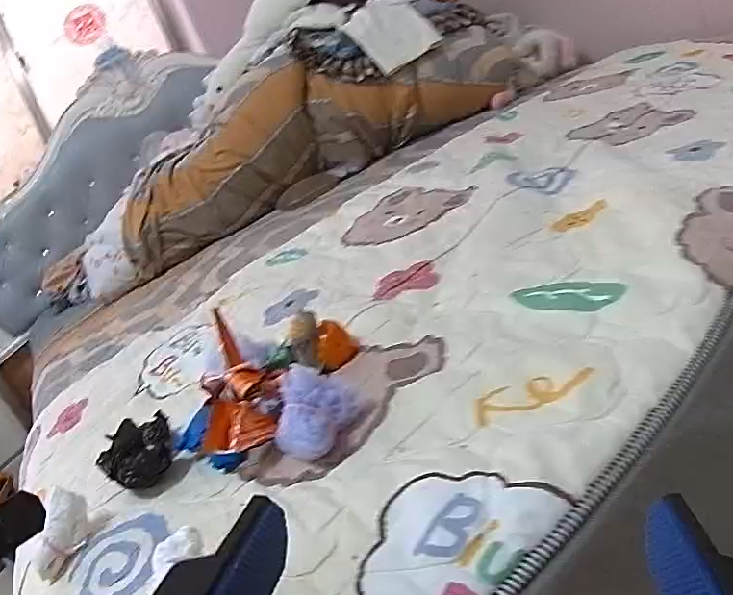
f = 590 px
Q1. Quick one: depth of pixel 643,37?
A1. 152.3 cm.

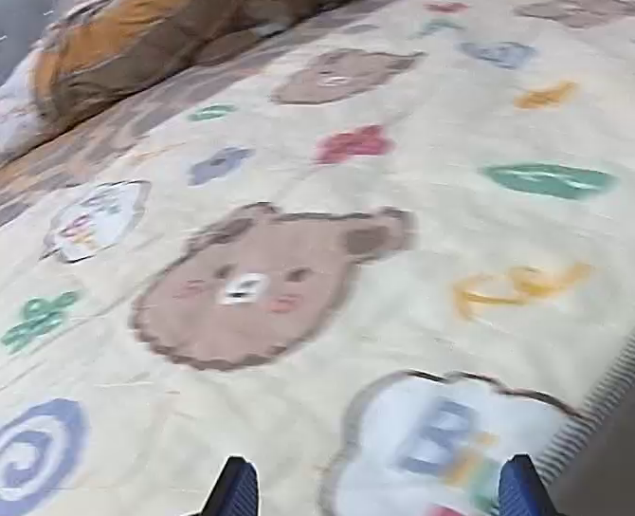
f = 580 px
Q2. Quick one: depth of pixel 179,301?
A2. 47.9 cm.

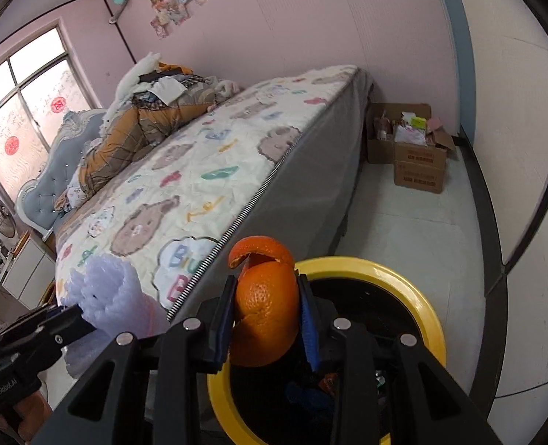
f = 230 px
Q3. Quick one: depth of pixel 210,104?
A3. 150.1 cm.

